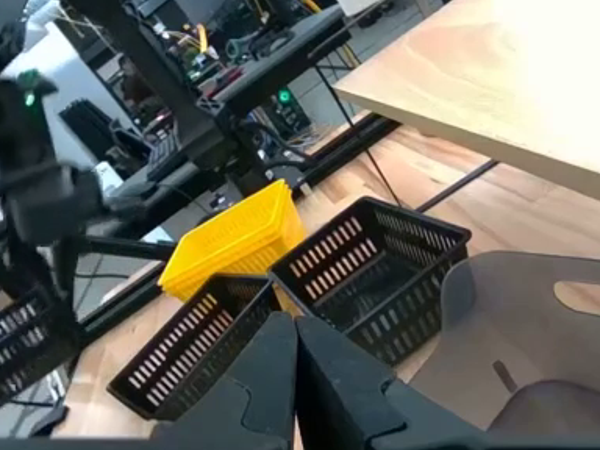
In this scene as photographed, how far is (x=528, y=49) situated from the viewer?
9.69 inches

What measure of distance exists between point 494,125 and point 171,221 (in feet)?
3.159

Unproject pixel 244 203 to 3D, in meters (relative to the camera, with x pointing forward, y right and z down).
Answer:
(0.587, -0.066, -0.024)

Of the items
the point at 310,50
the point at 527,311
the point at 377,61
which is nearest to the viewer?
the point at 527,311

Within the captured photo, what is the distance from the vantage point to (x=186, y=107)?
66.8cm

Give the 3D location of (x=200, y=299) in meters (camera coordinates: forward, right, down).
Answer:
(0.492, -0.099, 0.073)

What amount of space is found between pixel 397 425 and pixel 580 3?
26.3cm

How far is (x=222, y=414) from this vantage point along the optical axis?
0.205 ft

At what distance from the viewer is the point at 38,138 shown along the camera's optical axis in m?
0.406

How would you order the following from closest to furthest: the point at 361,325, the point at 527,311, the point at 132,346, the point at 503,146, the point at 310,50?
the point at 503,146 → the point at 527,311 → the point at 361,325 → the point at 132,346 → the point at 310,50

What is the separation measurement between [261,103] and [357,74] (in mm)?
711

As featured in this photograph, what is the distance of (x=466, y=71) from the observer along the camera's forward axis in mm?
266

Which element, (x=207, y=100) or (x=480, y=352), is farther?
(x=207, y=100)

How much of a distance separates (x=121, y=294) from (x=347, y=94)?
0.544 m

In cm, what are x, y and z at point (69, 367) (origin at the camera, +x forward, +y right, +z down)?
(70.7, -33.8, 21.0)

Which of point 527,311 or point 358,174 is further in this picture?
point 358,174

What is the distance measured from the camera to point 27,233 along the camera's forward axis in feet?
1.262

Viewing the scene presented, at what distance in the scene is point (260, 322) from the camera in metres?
0.439

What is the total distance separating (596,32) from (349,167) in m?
0.492

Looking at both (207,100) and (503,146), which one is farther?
(207,100)

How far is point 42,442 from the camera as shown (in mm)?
34

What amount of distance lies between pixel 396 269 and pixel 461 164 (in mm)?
160

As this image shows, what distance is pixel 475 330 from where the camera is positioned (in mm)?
266
